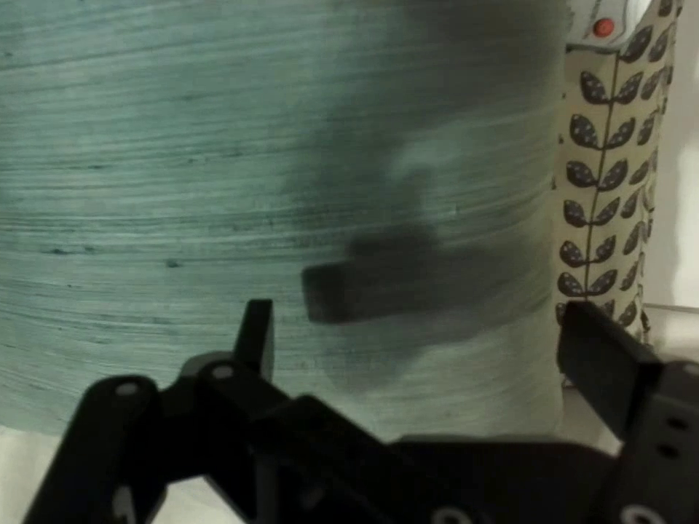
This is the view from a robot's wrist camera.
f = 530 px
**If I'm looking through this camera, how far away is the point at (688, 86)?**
350 millimeters

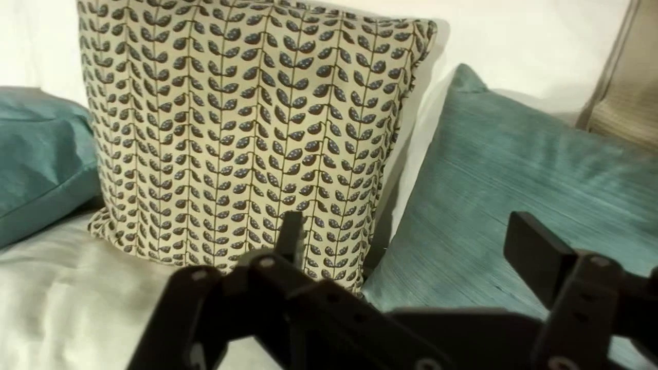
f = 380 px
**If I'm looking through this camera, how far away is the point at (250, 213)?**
493 millimeters

